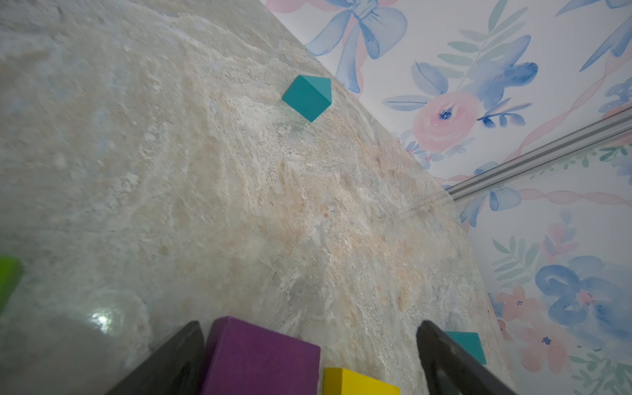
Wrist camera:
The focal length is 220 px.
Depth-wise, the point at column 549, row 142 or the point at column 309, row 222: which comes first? The point at column 309, row 222
